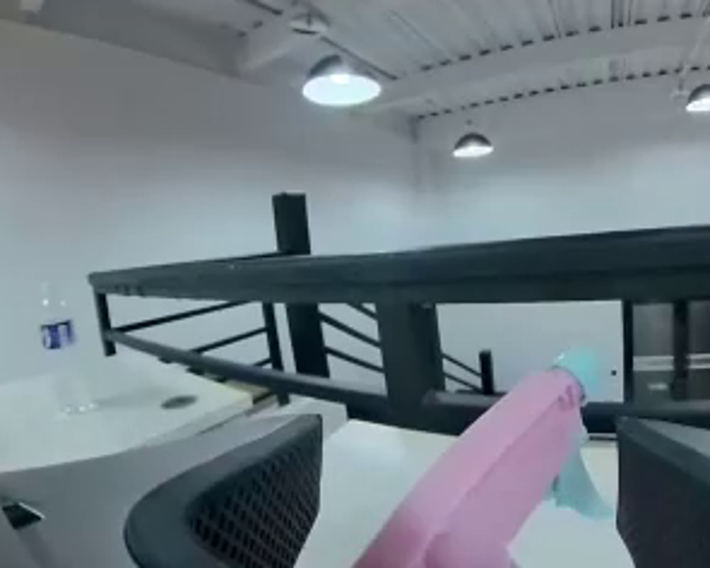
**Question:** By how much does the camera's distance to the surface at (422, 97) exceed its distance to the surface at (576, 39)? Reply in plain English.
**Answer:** Relative to the surface at (576, 39), the surface at (422, 97) is further back by 1.41 meters.

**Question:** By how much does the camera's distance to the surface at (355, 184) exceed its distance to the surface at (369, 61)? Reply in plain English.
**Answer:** Relative to the surface at (369, 61), the surface at (355, 184) is further back by 0.78 meters.

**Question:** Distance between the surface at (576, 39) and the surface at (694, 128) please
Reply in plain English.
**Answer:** Taking depth into account, the surface at (576, 39) and the surface at (694, 128) are 2.39 meters apart.

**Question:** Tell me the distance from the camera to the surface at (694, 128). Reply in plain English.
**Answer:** Measured from the camera, the surface at (694, 128) is 3.36 meters away.

